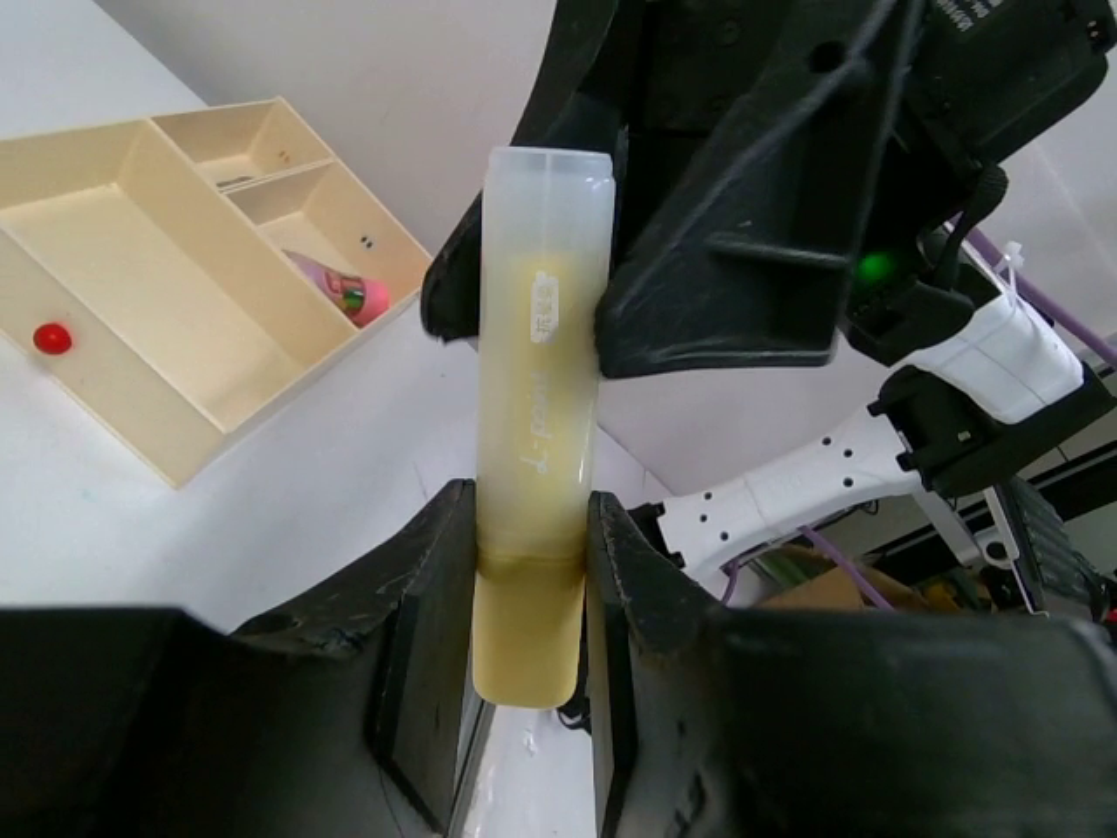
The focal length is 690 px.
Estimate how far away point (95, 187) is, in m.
0.523
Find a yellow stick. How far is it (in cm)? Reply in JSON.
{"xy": [543, 386], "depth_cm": 12.7}
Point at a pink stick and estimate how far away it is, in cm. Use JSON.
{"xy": [328, 285], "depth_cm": 59.8}
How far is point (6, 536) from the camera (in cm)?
36.7
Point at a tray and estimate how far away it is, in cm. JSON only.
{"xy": [142, 297], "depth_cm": 50.4}
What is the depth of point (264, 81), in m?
0.714
